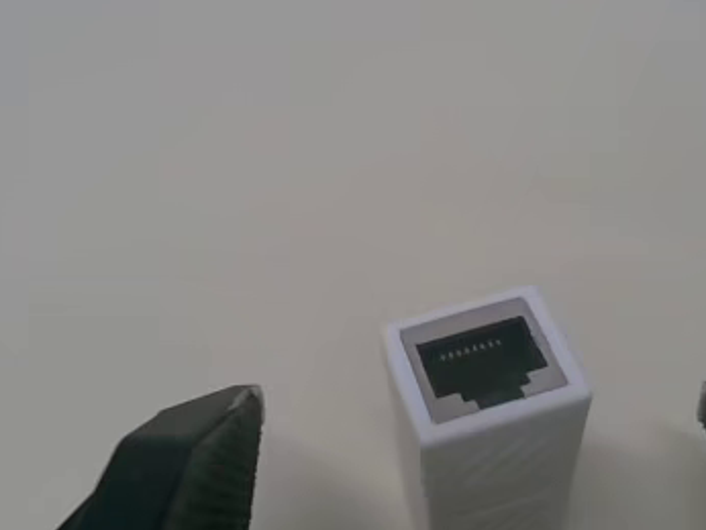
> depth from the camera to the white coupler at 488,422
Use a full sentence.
Along the camera's viewing axis, the white coupler at 488,422 is 8.5 centimeters out.
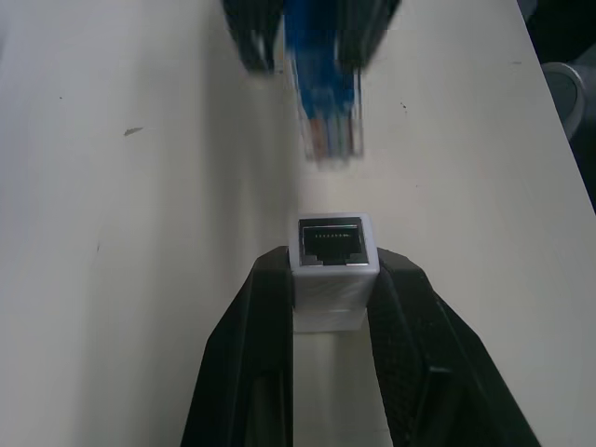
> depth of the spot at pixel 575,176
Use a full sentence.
Along the camera's viewing axis, the spot at pixel 575,176 is 13.3 centimeters out.
